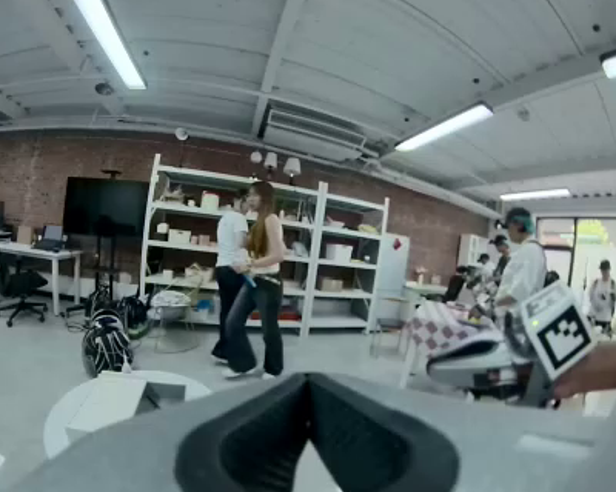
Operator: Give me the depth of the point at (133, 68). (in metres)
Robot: About 1.406m.
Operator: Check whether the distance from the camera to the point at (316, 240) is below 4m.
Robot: Yes.
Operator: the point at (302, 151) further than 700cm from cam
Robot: No.
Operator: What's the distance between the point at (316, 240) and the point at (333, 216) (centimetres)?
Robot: About 86.1cm.
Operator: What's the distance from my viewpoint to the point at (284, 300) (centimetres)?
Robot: About 339.8cm.
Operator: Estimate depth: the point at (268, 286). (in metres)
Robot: About 1.684m.
